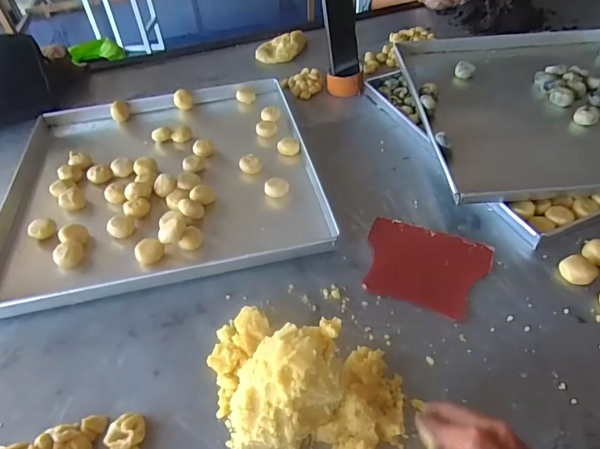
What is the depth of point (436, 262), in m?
0.593
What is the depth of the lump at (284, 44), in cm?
105.2
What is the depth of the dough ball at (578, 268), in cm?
56.8
